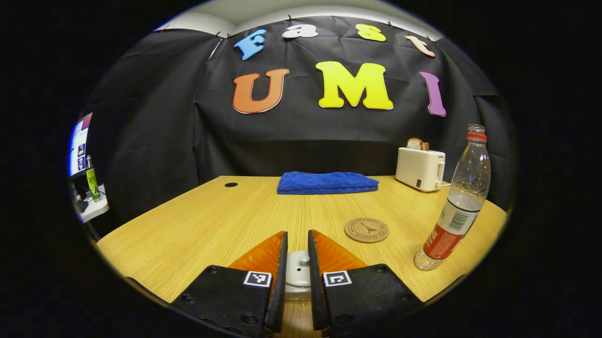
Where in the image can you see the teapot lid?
(299, 270)

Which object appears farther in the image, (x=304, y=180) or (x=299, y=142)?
(x=299, y=142)

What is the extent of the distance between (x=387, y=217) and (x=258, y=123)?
0.632 meters

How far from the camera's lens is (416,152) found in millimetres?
399

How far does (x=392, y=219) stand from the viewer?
0.259 m

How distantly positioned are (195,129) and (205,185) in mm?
414

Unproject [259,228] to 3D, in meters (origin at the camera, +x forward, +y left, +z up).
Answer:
(0.260, 0.075, -0.122)

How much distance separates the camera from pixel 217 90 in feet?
2.060

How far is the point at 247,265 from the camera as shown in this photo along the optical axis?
0.260 ft

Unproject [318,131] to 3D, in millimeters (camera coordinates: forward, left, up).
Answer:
(590, -79, 190)

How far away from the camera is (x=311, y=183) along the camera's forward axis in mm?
465

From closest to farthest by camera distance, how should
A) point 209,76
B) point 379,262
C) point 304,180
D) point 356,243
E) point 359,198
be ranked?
point 379,262
point 356,243
point 359,198
point 304,180
point 209,76

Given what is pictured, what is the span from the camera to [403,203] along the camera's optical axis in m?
0.325

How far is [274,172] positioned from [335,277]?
617 millimetres

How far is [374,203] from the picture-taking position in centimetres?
34.7

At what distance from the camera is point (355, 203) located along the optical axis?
0.362m

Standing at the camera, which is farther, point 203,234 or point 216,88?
point 216,88

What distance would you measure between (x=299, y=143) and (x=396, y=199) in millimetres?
436
